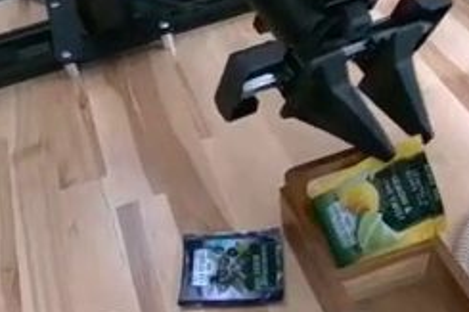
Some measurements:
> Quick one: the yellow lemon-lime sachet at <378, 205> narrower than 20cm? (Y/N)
Y
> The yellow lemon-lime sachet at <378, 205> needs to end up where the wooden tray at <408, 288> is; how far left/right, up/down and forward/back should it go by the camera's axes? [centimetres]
2.3cm right; 5.5cm down; 0.7cm forward
